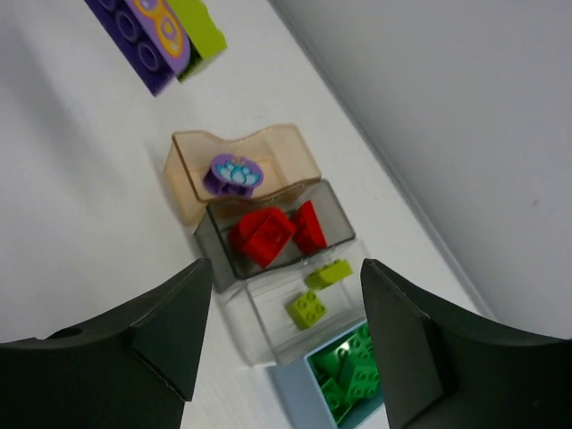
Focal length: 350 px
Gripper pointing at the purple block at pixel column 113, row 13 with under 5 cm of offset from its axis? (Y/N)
N
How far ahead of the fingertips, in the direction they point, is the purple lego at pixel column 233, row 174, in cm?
Roughly 21.6 cm ahead of the tips.
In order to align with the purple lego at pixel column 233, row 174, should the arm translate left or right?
That's left.
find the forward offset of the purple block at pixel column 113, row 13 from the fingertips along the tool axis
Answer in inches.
Looks like 4.1 in.
